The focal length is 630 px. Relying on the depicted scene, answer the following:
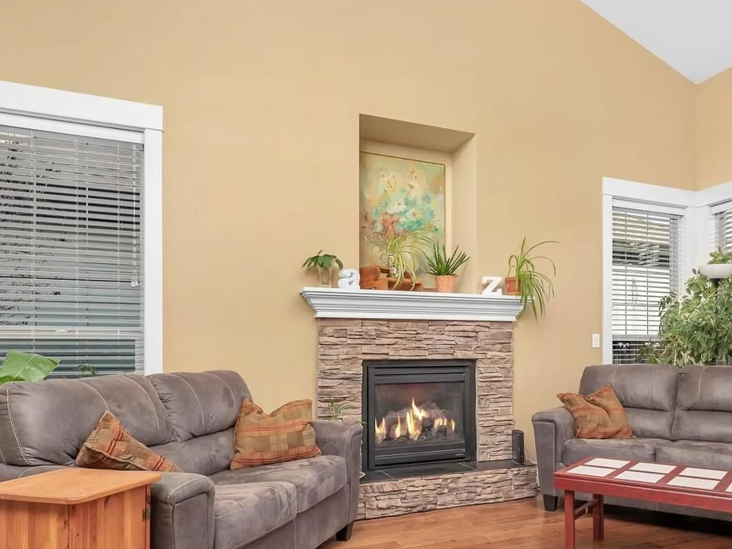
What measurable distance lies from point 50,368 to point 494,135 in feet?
11.1

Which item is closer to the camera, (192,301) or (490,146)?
(192,301)

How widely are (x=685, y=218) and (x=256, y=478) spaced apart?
4.41 metres

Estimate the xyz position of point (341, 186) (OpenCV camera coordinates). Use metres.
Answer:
(-0.13, -0.58, 4.47)

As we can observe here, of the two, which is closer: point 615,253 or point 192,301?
point 192,301

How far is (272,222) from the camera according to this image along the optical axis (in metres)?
4.29

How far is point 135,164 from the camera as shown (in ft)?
13.4

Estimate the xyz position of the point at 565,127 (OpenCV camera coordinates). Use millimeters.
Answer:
(1632, -1180, 5071)

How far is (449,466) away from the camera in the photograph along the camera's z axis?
4.27 metres

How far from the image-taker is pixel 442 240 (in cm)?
500

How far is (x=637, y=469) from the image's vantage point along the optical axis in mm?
2955

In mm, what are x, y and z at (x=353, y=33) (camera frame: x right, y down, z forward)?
(-46, -1636, 4636)

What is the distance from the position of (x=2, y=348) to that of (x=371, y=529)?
2244 millimetres

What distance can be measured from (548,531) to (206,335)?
2.37 m

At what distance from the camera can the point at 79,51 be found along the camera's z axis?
4.03 metres

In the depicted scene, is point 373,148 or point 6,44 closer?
point 6,44

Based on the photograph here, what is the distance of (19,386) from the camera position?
8.06 ft

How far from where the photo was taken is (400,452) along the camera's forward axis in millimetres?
4310

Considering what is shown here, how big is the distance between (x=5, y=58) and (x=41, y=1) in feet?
1.28

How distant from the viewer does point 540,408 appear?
15.5 feet

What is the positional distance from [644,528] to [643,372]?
1.23 meters
